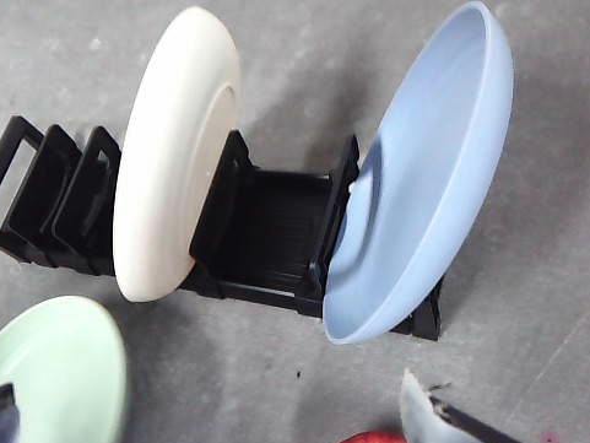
Operator: State the distance between the gripper fingertips and the green plate. I need it in mm. Just the number.
Robot: 349
Operator: Estimate the left/right move needed to align the gripper with the plate rack located at (x=268, y=226). I need it in mm.
Robot: right: 44
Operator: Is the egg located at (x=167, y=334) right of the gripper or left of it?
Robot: not in this picture
